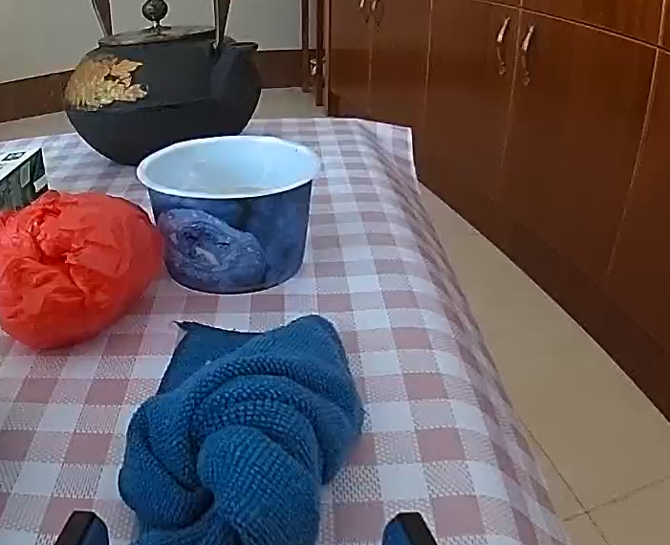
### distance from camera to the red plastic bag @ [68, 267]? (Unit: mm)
209 mm

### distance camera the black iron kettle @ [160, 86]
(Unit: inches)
14.1 in

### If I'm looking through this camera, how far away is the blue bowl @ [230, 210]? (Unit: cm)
23.5 cm

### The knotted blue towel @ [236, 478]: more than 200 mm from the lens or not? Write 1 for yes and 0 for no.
0

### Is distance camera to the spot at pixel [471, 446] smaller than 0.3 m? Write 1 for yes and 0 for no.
1

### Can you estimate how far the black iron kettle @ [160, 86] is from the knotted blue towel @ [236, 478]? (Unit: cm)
30.3 cm

